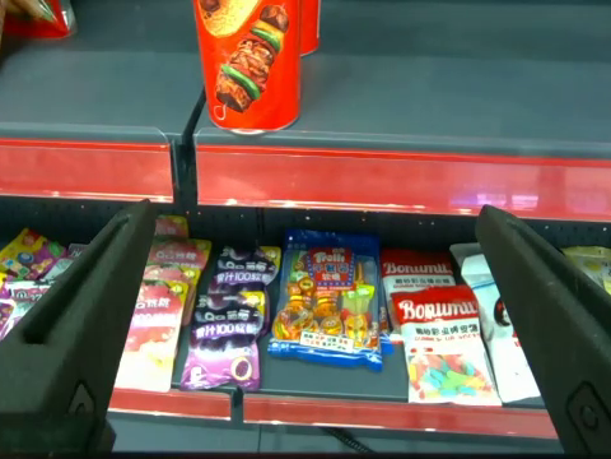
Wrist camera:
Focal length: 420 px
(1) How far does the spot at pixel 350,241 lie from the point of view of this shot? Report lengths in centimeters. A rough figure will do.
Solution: approx. 70 centimeters
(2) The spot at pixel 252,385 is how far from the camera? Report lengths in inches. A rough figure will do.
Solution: approx. 22 inches
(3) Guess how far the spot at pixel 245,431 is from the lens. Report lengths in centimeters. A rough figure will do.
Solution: approx. 88 centimeters
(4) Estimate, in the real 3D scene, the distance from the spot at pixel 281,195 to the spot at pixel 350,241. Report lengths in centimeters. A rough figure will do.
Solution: approx. 43 centimeters
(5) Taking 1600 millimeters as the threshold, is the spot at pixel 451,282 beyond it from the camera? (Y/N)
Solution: N
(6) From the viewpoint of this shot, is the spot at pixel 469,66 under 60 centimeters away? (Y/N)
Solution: Y
